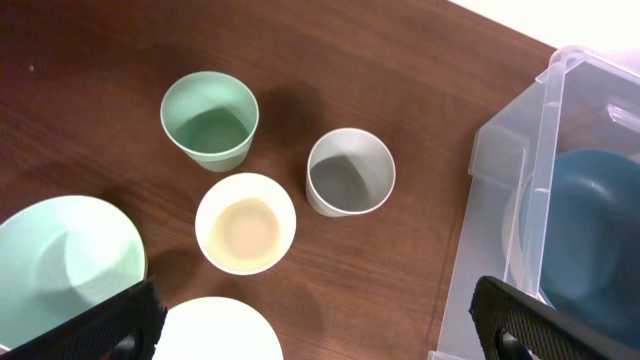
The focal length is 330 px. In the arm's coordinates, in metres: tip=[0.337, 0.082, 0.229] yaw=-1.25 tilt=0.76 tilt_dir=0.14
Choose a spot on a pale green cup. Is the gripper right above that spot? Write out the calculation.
Pale green cup: at (210, 104)
Going straight down, the gripper lands at: (276, 282)
Gap right in the picture ≈ -0.074 m
Gap up in the picture ≈ 0.164 m
Picture right, in the arm's axes = (cos(yaw), sin(yaw)) = (cos(-1.25), sin(-1.25)) = (0.315, -0.949)
Picture up, in the arm's axes = (-sin(yaw), cos(yaw)) = (0.949, 0.315)
Move = gap right · picture right + gap up · picture up = -0.074 · (0.315, -0.949) + 0.164 · (0.949, 0.315) = (0.132, 0.122) m
New position = tip + move = (0.337, 0.082) + (0.132, 0.122) = (0.469, 0.204) m
Distance to move = √(0.132² + 0.122²) = 0.180 m
Lined up (within 0.02 m)? 0.180 ≥ 0.02, so no
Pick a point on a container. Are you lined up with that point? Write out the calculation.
Container: at (574, 113)
Going straight down, the gripper lands at: (276, 282)
Gap right in the picture ≈ 0.308 m
Gap up in the picture ≈ 0.179 m
Picture right, in the arm's axes = (cos(yaw), sin(yaw)) = (cos(-1.25), sin(-1.25)) = (0.315, -0.949)
Picture up, in the arm's axes = (-sin(yaw), cos(yaw)) = (0.949, 0.315)
Move = gap right · picture right + gap up · picture up = 0.308 · (0.315, -0.949) + 0.179 · (0.949, 0.315) = (0.267, -0.236) m
New position = tip + move = (0.337, 0.082) + (0.267, -0.236) = (0.604, -0.154) m
Distance to move = √(0.267² + (-0.236)²) = 0.356 m
Lined up (within 0.02 m)? 0.356 ≥ 0.02, so no
